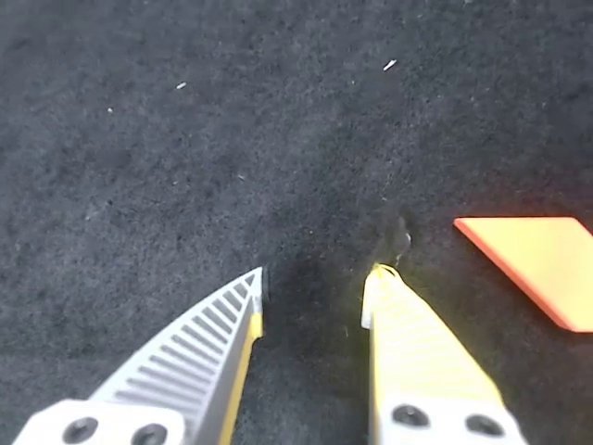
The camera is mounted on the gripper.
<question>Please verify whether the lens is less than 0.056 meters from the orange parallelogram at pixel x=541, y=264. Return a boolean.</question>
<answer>false</answer>
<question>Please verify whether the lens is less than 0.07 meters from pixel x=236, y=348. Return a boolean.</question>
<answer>false</answer>
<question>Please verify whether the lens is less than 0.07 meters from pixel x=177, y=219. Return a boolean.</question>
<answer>false</answer>
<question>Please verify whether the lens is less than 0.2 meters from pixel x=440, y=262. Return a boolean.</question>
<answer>true</answer>
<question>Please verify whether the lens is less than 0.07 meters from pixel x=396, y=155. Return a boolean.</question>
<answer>false</answer>
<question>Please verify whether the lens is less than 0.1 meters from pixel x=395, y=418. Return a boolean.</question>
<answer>true</answer>
